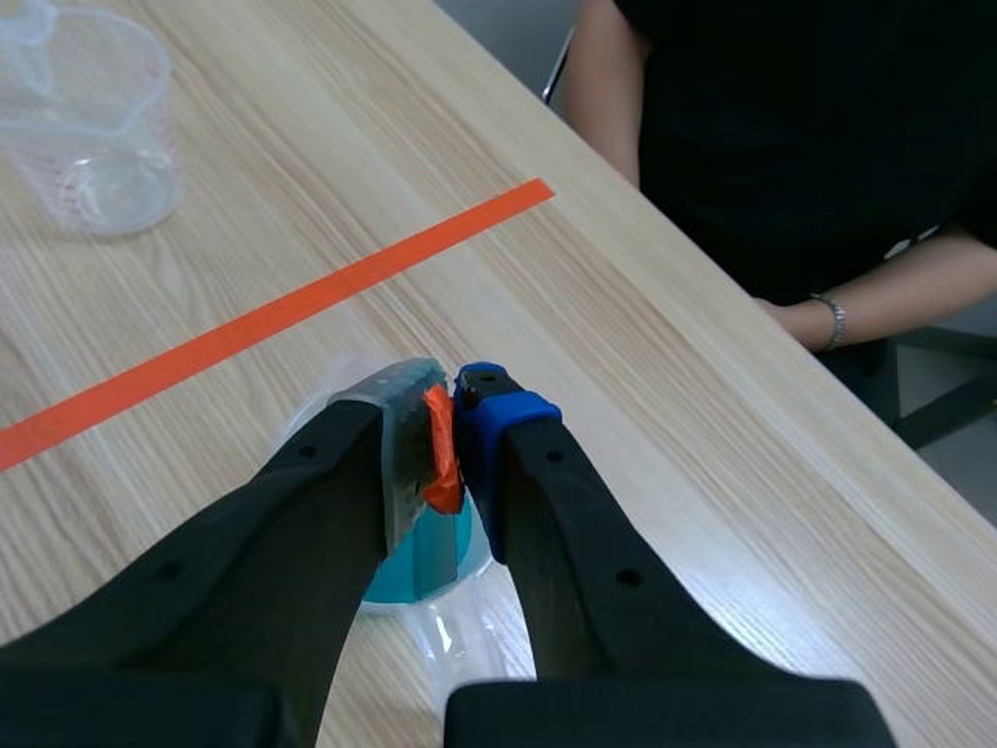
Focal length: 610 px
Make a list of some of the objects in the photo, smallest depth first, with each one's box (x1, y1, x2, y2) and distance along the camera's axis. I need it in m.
orange tape strip: [0, 179, 553, 472]; 0.289 m
clear plastic measuring cup: [0, 0, 179, 234]; 0.357 m
silver bracelet: [810, 293, 846, 352]; 0.584 m

